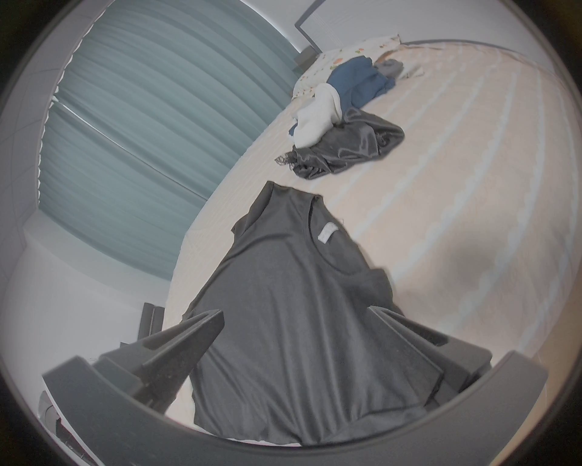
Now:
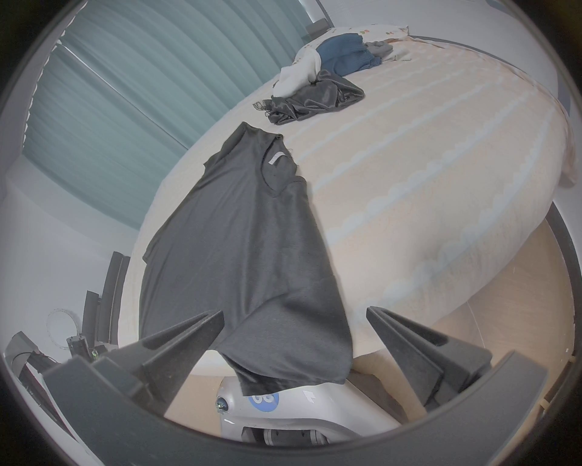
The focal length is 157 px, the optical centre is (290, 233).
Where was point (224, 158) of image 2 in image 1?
[254, 224]
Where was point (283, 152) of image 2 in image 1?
[334, 223]
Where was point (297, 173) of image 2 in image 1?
[361, 256]
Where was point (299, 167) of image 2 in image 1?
[361, 247]
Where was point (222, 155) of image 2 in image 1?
[251, 220]
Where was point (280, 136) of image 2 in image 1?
[319, 197]
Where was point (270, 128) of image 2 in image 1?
[299, 184]
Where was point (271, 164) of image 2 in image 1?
[323, 241]
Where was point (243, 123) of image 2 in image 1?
[268, 182]
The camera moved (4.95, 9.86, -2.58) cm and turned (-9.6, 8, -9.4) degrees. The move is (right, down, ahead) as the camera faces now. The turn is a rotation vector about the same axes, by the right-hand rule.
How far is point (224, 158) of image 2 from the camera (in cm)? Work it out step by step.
Same point in image 1: (254, 224)
Lens distortion: too large to triangulate
Depth by eye: about 38.3 cm
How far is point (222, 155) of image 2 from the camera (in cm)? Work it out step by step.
Same point in image 1: (251, 220)
Lens distortion: too large to triangulate
Depth by eye: about 38.0 cm
